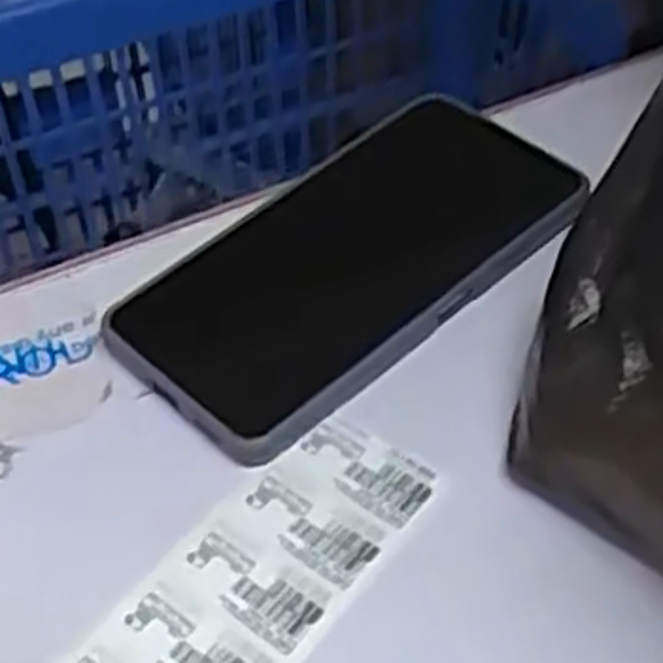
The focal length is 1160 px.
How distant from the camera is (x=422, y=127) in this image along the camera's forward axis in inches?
17.27

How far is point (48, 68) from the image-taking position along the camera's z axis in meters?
1.044

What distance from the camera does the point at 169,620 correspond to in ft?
1.045

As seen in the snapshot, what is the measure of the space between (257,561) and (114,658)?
0.049 m

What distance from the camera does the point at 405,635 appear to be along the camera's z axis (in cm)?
31.1

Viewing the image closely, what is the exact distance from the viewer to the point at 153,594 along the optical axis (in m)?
0.324

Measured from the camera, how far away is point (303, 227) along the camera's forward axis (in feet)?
1.434

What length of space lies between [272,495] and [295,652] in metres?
0.052

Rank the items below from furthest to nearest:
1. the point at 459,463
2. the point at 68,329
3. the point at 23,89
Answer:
1. the point at 23,89
2. the point at 68,329
3. the point at 459,463

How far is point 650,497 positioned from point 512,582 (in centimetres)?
4.5

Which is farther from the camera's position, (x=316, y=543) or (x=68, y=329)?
(x=68, y=329)

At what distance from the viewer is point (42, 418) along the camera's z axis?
367 millimetres

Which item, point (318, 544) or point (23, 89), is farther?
point (23, 89)

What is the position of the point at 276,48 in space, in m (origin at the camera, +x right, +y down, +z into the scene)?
(-0.054, -0.274, 1.155)

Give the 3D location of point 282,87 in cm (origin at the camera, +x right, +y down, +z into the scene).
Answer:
(-5.0, -24.5, 119.9)

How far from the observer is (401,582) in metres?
0.324

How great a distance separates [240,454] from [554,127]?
203 mm

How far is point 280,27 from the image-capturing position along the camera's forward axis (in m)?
1.133

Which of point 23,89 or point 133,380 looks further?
point 23,89

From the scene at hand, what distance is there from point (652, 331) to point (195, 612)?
0.146 metres

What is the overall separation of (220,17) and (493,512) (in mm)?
847

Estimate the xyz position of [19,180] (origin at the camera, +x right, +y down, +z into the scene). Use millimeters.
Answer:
(-291, -140, 1090)

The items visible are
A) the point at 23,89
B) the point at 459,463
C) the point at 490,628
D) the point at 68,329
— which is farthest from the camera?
the point at 23,89
